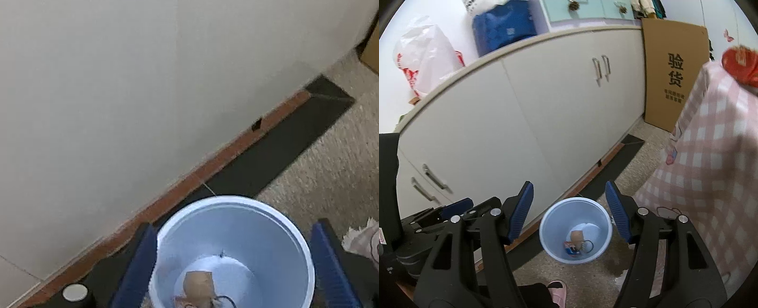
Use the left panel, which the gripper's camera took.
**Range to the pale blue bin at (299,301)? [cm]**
43.0

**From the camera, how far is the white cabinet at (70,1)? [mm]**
272

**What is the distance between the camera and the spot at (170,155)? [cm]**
64.4

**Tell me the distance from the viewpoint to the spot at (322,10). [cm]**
65.4

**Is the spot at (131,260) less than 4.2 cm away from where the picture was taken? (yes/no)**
No

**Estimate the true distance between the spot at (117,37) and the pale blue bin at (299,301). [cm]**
42.9

